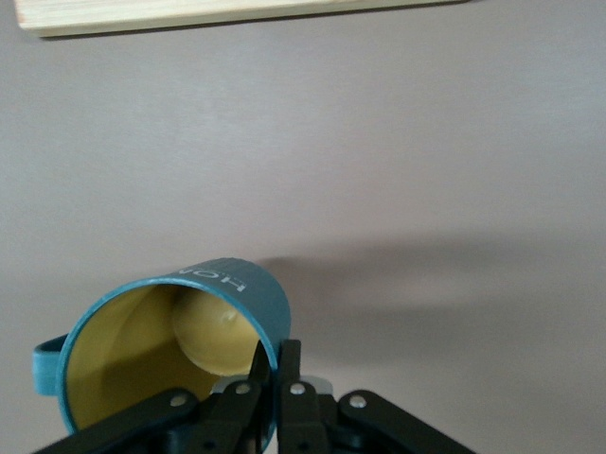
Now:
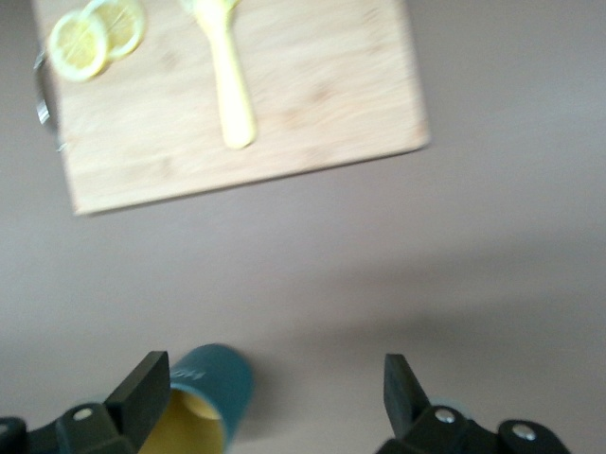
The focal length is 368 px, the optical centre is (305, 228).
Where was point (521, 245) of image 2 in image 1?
[580, 135]
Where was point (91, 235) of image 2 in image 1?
[43, 69]
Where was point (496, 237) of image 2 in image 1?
[552, 122]
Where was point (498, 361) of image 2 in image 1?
[529, 271]
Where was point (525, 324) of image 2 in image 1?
[568, 231]
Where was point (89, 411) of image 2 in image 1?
on the gripper
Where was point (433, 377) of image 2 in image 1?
[451, 283]
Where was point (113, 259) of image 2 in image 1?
[71, 104]
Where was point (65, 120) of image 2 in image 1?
out of view
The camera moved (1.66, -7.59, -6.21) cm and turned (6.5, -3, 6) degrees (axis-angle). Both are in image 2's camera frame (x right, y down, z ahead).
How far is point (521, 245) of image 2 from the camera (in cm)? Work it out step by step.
Match in image 1: (580, 135)
Lens distortion: small
Corrected for the turn = (580, 135) rotated by (-6.5, 3, -6) degrees = (594, 146)
Disparity in y = 146 − 245 = -99 px
Pixels from centre = 146 − 228 = -82 px
Depth = (focal length × move down − pixels from centre × move ahead) / disparity = (368 × (-7.59) − (-82) × (-6.21)) / (-99) = (-2793.12 − 509.22) / (-99) = -3302.34 / (-99) = 33.4 cm
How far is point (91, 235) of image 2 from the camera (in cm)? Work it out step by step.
Match in image 1: (43, 69)
Lens distortion: small
Corrected for the turn = (43, 69) rotated by (-6.5, 3, -6) degrees = (68, 146)
Disparity in y = 146 − 235 = -89 px
Pixels from centre = 146 − 228 = -82 px
Depth = (focal length × move down − pixels from centre × move ahead) / disparity = (368 × (-7.59) − (-82) × (-6.21)) / (-89) = (-2793.12 − 509.22) / (-89) = -3302.34 / (-89) = 37.1 cm
